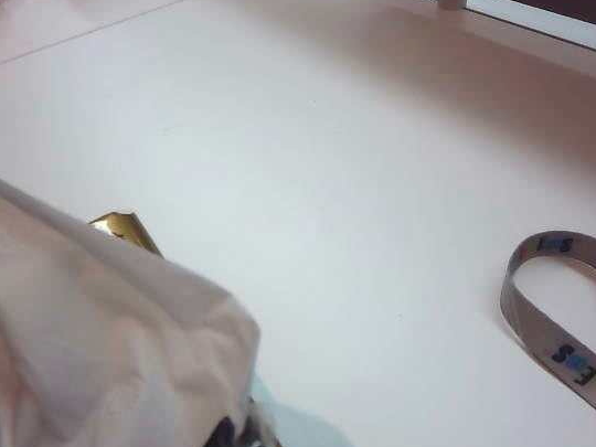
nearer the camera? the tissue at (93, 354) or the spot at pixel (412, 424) The tissue at (93, 354).
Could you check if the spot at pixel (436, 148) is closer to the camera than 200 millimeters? No.
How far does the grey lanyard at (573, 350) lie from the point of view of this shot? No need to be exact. About 186 millimeters.
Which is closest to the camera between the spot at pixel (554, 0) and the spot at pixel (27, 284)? The spot at pixel (27, 284).
